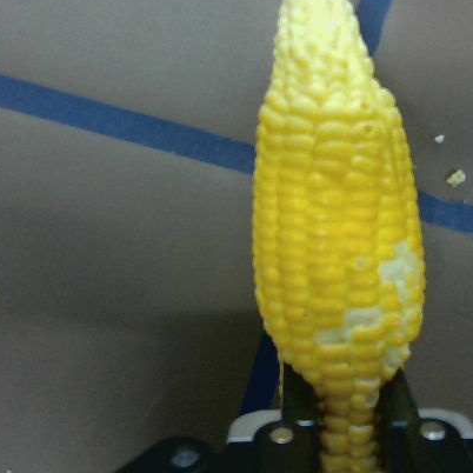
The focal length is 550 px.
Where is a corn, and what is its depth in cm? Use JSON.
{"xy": [337, 240], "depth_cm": 12.6}
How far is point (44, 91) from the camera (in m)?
0.171
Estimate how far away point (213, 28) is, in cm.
16.9
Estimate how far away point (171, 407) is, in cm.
19.5
